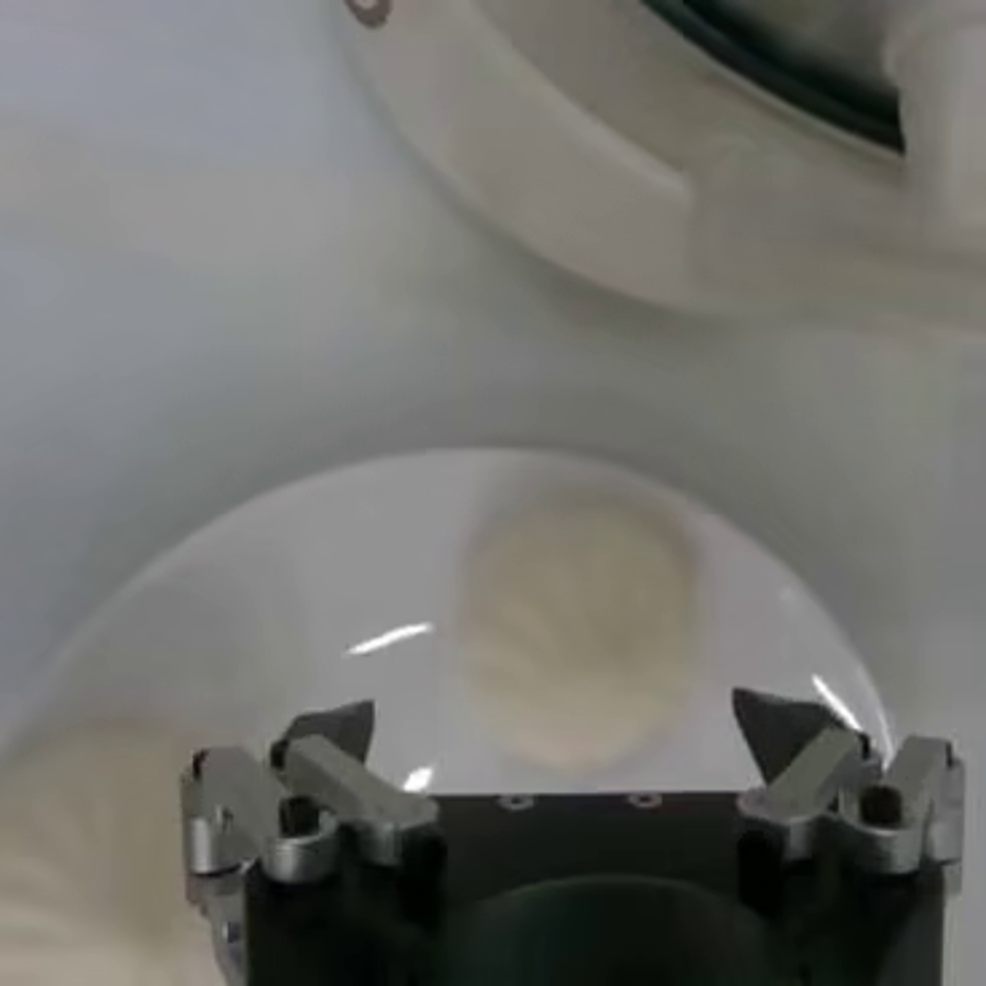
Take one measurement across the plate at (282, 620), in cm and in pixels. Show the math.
Physical span ~ 23.7 cm
Edges: (87, 621), (834, 621)
Span in pixels = 834 - 87 = 747 px
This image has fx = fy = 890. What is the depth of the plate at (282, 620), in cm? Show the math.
Distance from the camera = focal length * physical span / span in pixels = 890 * 23.7 / 747 = 28.2 cm
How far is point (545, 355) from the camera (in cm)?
30.8
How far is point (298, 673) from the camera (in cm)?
27.5
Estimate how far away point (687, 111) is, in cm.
17.9
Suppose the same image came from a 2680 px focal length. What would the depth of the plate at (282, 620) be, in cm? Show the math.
Distance from the camera = focal length * physical span / span in pixels = 2680 * 23.7 / 747 = 85.0 cm
